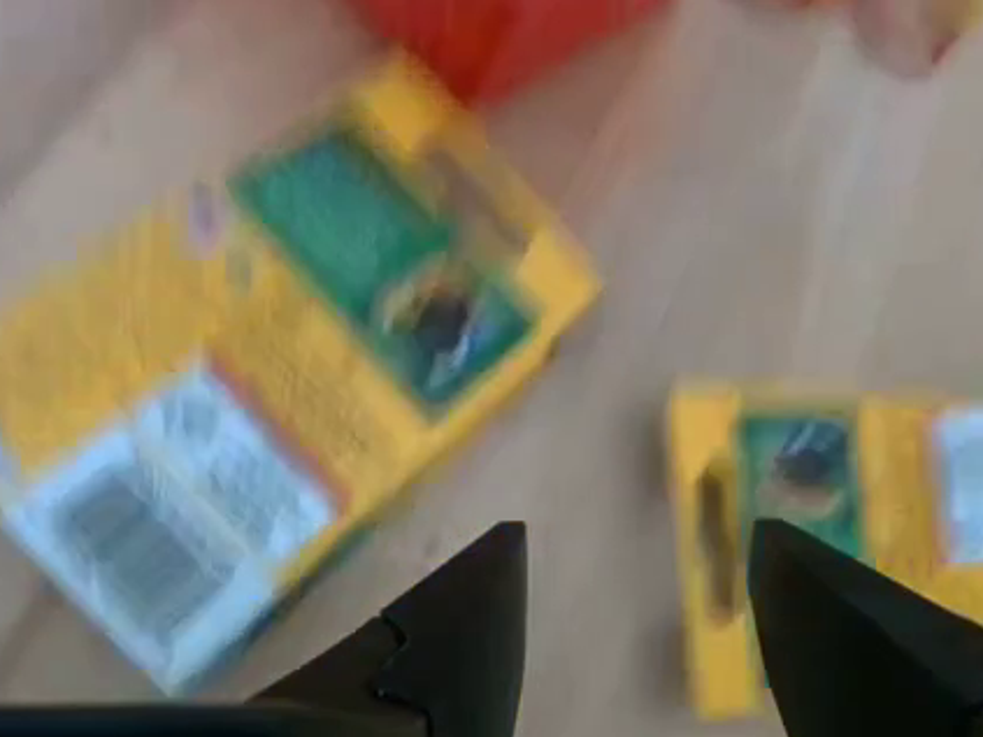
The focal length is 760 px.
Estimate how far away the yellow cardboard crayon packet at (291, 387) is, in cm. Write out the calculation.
Actual size: about 7.1 cm
Opposite edges: (136, 219), (395, 499)
Size in pixels = sqrt((395 - 136)^2 + (499 - 219)^2) = 381 px
Distance = focal length * actual size / size in pixels = 760 * 7.1 / 381 = 14.2 cm
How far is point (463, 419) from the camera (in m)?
0.151
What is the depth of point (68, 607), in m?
0.130
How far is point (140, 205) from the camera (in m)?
0.152
